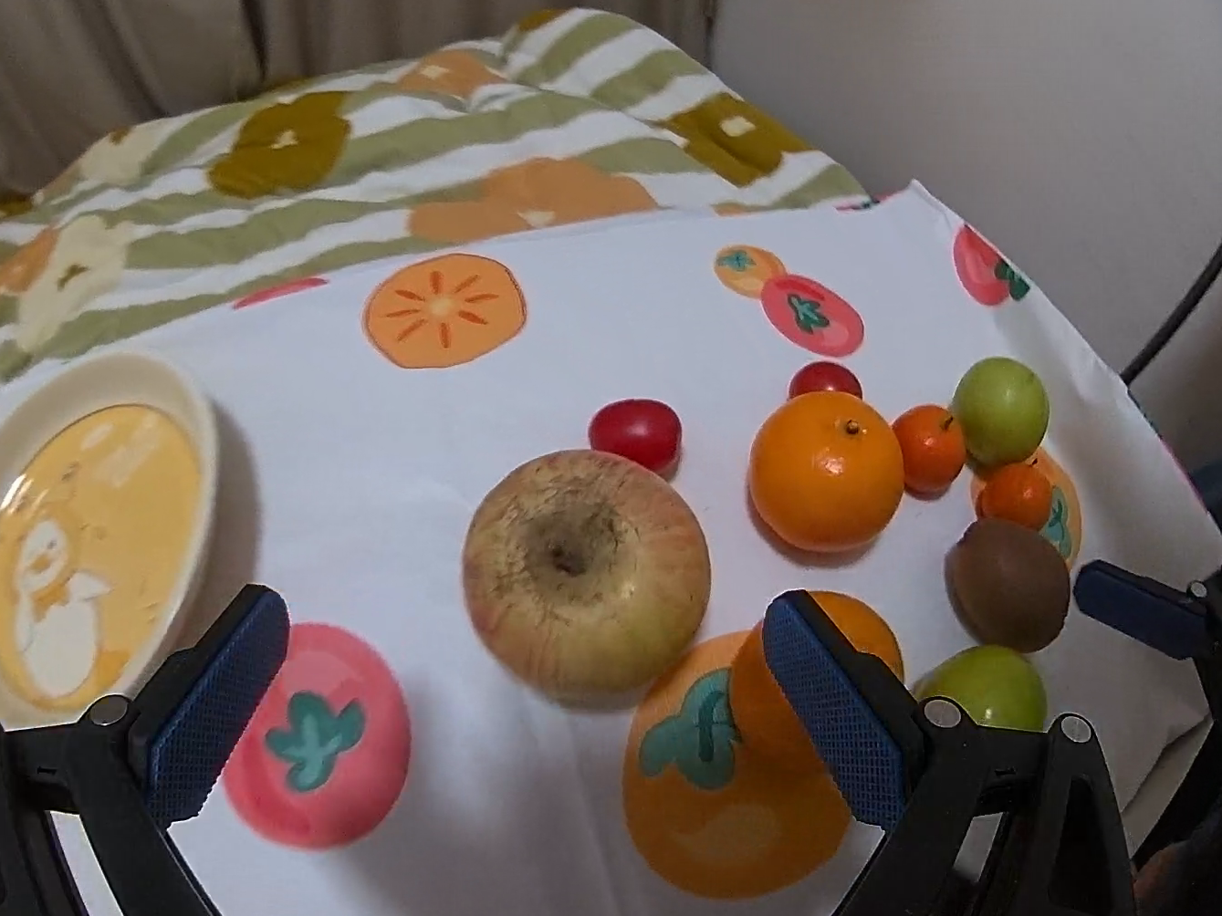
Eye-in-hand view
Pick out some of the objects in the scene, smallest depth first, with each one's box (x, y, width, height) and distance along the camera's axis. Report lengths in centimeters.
orange fruit: [729, 591, 175, 183]; 13.5 cm
orange fruit: [622, 632, 229, 267]; 14.5 cm
red cherry tomato: [224, 623, 187, 225]; 15.9 cm
orange fruit: [748, 392, 156, 160]; 16.8 cm
orange fruit: [893, 404, 73, 91]; 19.2 cm
red cherry tomato: [588, 399, 94, 75]; 20.6 cm
red cherry tomato: [789, 361, 73, 38]; 21.8 cm
red cherry tomato: [760, 276, 104, 82]; 27.2 cm
red cherry tomato: [953, 225, 57, 82]; 27.3 cm
orange fruit: [363, 254, 164, 115]; 27.9 cm
orange fruit: [715, 245, 71, 53]; 29.3 cm

